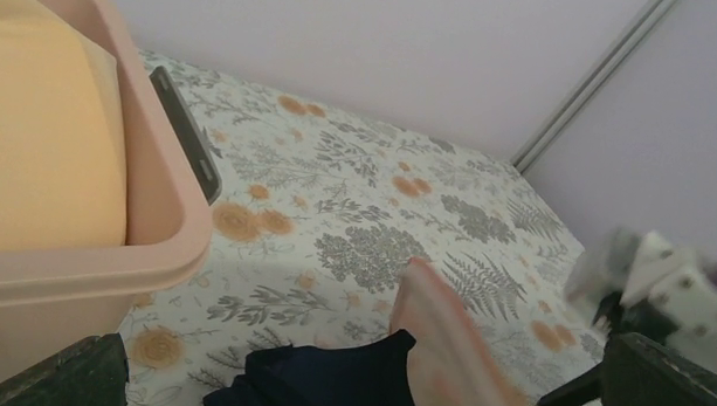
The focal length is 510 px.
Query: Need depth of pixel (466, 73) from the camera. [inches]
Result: 31.2 inches
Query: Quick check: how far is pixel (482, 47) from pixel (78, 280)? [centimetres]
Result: 72.3 centimetres
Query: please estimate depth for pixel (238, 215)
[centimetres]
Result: 43.8 centimetres
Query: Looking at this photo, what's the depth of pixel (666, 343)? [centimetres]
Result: 17.8 centimetres
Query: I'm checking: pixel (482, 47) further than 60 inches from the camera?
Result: no
